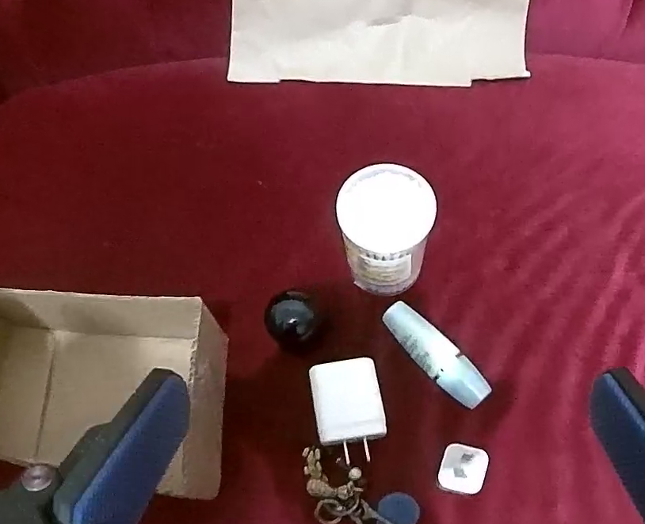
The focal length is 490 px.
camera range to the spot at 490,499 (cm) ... 27.5
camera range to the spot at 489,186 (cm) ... 38.1
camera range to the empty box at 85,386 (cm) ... 33.2
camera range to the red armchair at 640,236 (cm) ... 34.3
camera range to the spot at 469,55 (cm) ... 44.2
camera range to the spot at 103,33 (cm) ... 49.1
